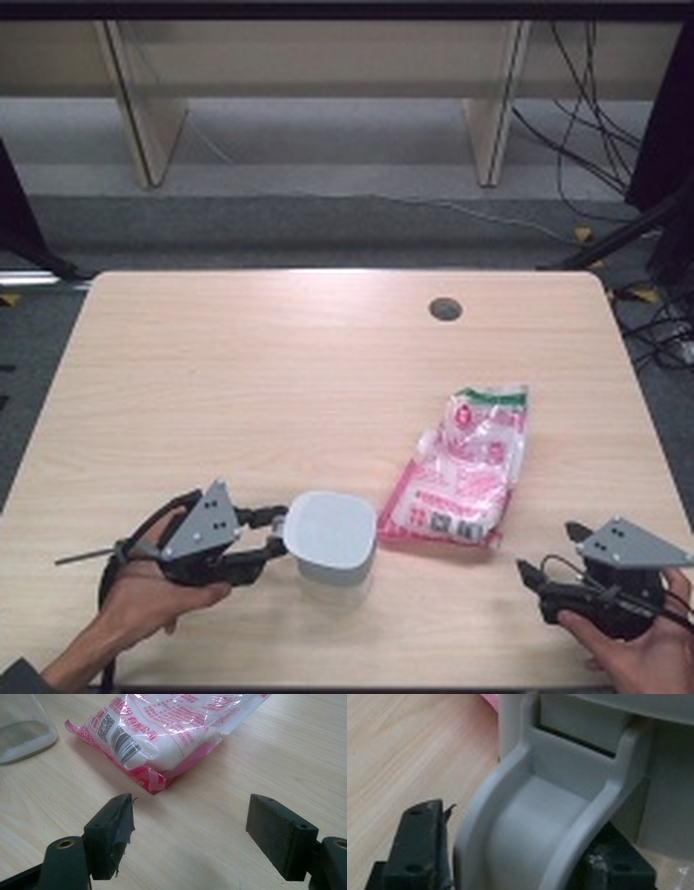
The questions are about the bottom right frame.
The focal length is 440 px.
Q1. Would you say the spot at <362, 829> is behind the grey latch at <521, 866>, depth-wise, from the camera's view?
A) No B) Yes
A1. B)

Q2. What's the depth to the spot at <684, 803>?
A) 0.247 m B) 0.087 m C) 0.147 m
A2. B)

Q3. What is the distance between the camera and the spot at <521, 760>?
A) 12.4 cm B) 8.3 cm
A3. B)

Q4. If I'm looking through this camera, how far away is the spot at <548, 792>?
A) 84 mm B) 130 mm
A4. A)

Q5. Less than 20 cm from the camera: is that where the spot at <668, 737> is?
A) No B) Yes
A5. B)

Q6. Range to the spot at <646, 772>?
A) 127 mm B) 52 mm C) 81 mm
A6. C)

